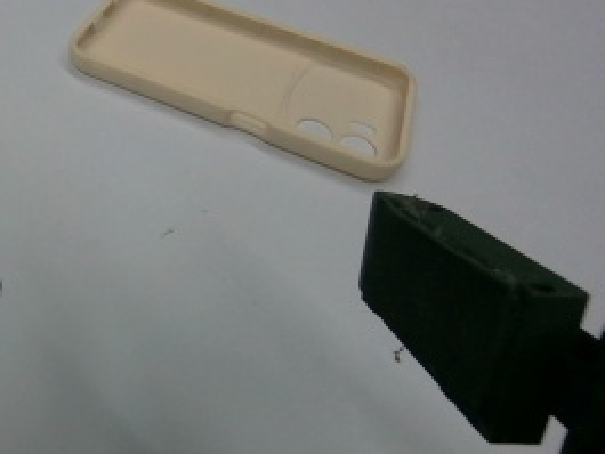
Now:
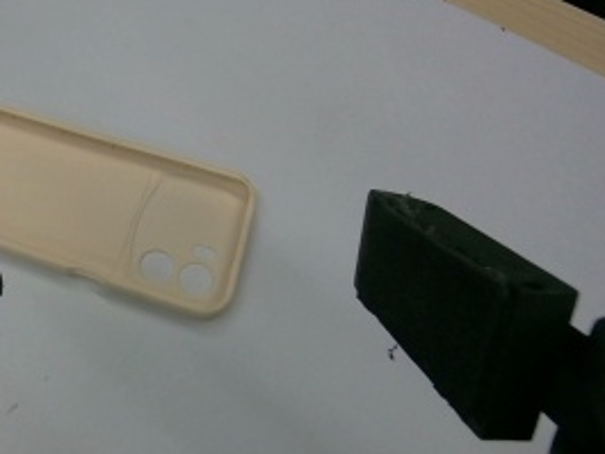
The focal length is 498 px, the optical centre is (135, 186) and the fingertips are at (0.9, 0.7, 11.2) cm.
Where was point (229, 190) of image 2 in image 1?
[383, 83]
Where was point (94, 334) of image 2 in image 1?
[254, 178]
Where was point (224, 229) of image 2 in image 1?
[382, 113]
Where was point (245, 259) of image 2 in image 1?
[411, 133]
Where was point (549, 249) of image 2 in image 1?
out of view
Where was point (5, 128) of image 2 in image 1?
[151, 5]
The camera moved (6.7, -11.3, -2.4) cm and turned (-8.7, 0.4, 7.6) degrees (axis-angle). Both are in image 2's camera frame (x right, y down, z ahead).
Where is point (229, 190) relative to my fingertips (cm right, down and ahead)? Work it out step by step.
Match in image 1: (383, 83)
Lens distortion: small
Corrected for the turn = (383, 83) rotated by (8.7, -0.4, -7.6) degrees = (369, -32)
Shift in y = -32 - 190 = -222 px
Pixels from centre = -32 - 186 = -218 px
Depth = (focal length * move down - pixels from centre * move ahead) / shift = (498 * (-11.3) - (-218) * (-2.4)) / (-222) = (-5627.4 - 523.2) / (-222) = -6150.6 / (-222) = 27.7 cm
Right of the camera = (x - centre x) * depth / focal length = (229 - 135) * 27.7 / 498 = 5.2 cm
Down from the camera = (y - centre y) * depth / focal length = (190 - 186) * 27.7 / 498 = 0.2 cm
Offset = (right, down, depth) - fingertips = (5.2, 0.2, 27.7) - (0.9, 0.7, 11.2) = (4.3, -0.5, 16.5) cm
Between the fingers? no
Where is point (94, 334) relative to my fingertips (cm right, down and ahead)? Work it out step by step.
Match in image 1: (254, 178)
Lens distortion: small
Corrected for the turn = (254, 178) rotated by (8.7, -0.4, -7.6) degrees = (245, 86)
Shift in y = 86 - 334 = -248 px
Pixels from centre = 86 - 186 = -100 px
Depth = (focal length * move down - pixels from centre * move ahead) / shift = (498 * (-11.3) - (-100) * (-2.4)) / (-248) = (-5627.4 - 240) / (-248) = -5867.4 / (-248) = 23.7 cm
Right of the camera = (x - centre x) * depth / focal length = (94 - 135) * 23.7 / 498 = -2.0 cm
Down from the camera = (y - centre y) * depth / focal length = (334 - 186) * 23.7 / 498 = 7.0 cm
Offset = (right, down, depth) - fingertips = (-2.0, 7.0, 23.7) - (0.9, 0.7, 11.2) = (-2.9, 6.3, 12.5) cm
Between the fingers? no
